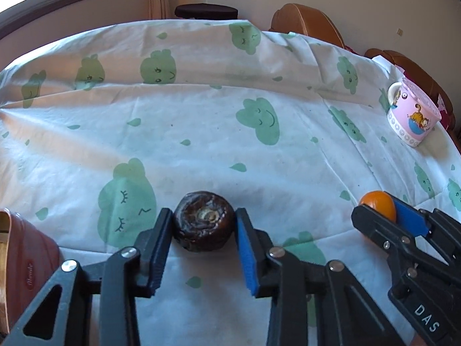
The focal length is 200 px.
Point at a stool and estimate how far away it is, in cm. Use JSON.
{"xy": [202, 10], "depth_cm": 143.8}
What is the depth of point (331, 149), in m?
0.176
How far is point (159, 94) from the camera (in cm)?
21.2
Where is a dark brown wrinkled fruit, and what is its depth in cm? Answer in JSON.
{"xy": [204, 218], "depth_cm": 10.8}
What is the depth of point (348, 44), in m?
1.611
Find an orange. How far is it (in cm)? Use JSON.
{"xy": [374, 201], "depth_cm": 10.2}
